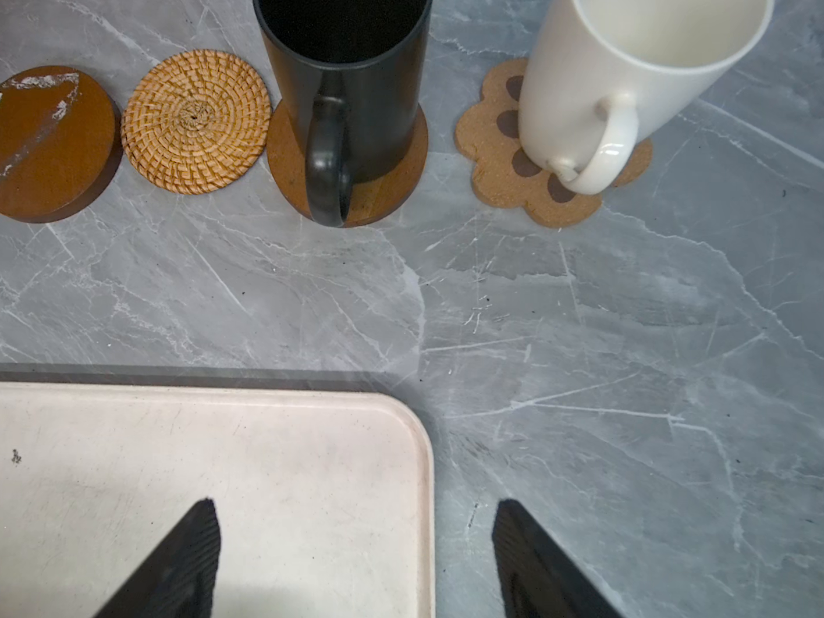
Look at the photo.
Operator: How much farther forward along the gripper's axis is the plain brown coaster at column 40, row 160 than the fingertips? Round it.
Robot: 0.22 m.
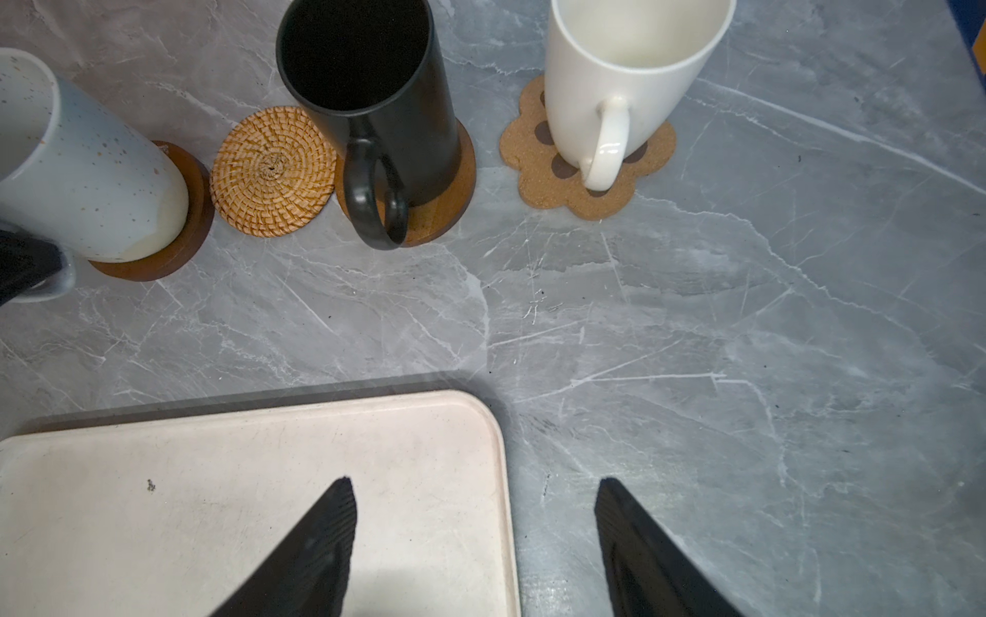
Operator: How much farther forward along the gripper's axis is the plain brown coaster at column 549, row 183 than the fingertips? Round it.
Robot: 0.20 m.
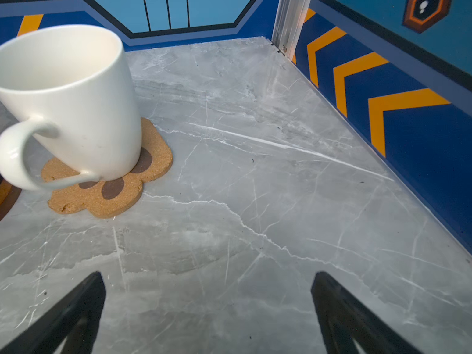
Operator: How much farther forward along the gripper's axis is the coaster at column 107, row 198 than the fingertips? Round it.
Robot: 0.09 m.
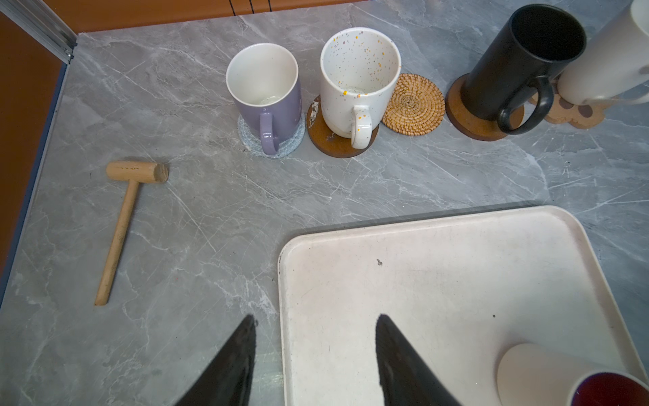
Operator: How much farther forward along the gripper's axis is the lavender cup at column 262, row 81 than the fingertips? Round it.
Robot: 0.30 m.
